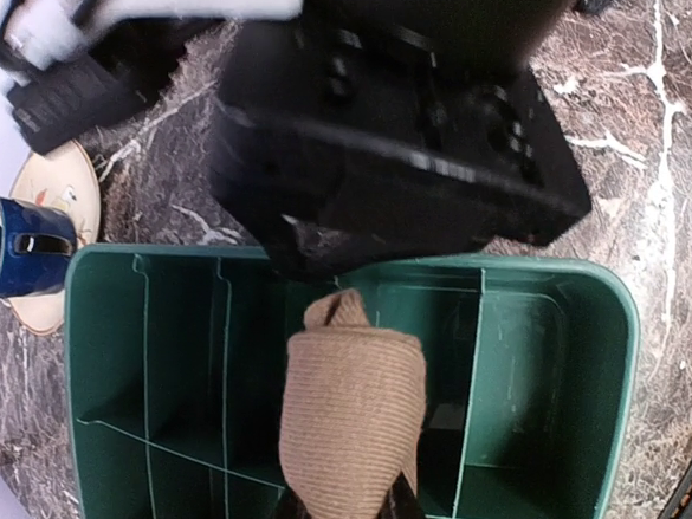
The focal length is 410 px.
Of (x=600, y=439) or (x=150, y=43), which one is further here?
(x=600, y=439)

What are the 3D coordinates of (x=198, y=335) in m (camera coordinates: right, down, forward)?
(-0.100, 0.051, 0.259)

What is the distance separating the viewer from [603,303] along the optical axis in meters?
0.145

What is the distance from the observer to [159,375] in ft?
0.727

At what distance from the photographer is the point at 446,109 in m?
0.056

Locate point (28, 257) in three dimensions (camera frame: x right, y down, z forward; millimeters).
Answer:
(-255, -3, 259)

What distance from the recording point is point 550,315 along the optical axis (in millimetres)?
209

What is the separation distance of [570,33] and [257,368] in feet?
0.953

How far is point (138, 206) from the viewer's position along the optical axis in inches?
12.18

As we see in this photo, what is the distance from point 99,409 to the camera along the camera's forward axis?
232 mm

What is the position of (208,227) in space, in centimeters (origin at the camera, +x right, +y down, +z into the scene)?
(-9.9, -2.3, 28.3)

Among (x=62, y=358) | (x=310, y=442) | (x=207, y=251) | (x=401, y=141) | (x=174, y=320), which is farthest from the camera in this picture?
(x=62, y=358)

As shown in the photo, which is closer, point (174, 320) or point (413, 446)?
point (413, 446)

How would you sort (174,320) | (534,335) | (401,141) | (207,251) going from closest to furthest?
(401,141) → (207,251) → (534,335) → (174,320)

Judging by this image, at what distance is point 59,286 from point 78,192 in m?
0.091

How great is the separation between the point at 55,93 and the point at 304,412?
89mm

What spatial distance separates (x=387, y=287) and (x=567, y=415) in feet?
0.423

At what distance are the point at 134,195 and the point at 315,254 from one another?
0.257 metres

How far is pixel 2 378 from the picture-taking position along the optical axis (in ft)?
1.249

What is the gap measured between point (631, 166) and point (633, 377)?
0.464 ft

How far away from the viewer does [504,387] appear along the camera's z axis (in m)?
0.214

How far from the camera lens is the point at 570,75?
0.699ft

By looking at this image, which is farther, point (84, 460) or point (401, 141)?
point (84, 460)
